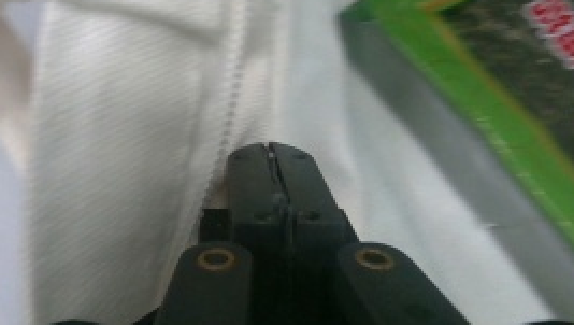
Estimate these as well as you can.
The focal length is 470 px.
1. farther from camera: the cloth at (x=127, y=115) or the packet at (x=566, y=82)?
The packet
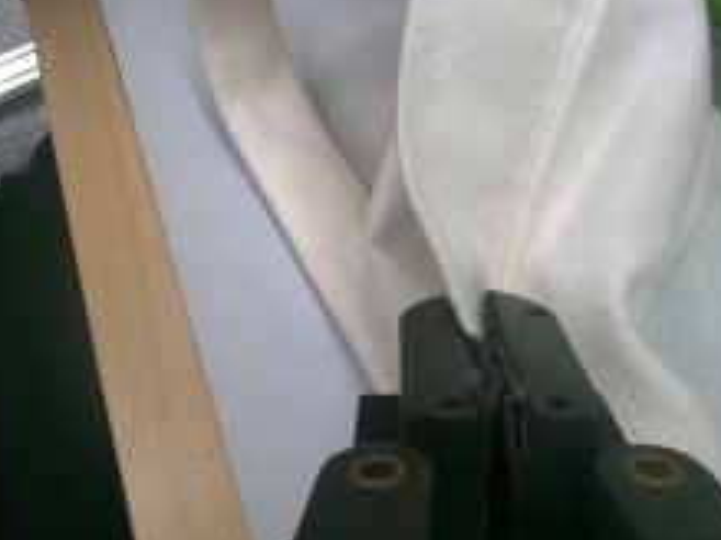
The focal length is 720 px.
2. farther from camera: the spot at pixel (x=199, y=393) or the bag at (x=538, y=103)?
The spot at pixel (x=199, y=393)
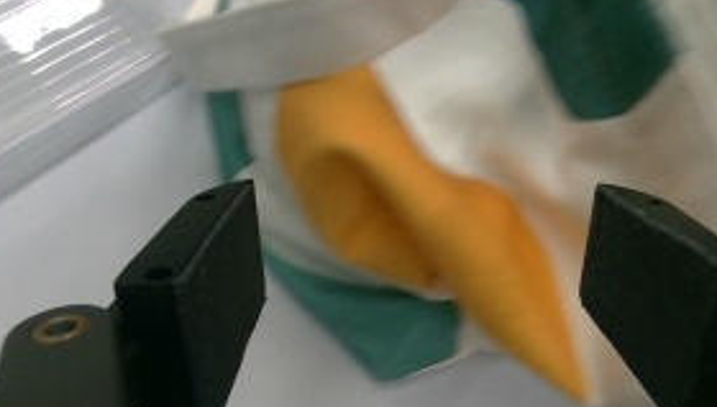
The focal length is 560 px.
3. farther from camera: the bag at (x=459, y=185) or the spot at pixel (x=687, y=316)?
The bag at (x=459, y=185)
